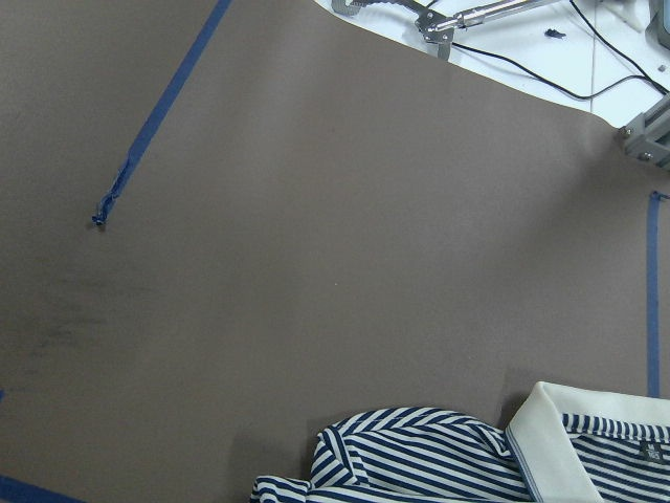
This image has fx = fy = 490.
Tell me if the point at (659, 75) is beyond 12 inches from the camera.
Yes.
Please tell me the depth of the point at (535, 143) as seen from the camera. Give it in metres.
Its depth is about 0.415 metres.
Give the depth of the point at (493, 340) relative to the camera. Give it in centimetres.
33.4 centimetres, roughly.
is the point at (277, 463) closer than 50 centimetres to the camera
Yes.
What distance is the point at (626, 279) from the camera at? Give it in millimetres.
Approximately 378 millimetres.
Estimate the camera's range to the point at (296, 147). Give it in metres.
It's roughly 0.362 metres from the lens.
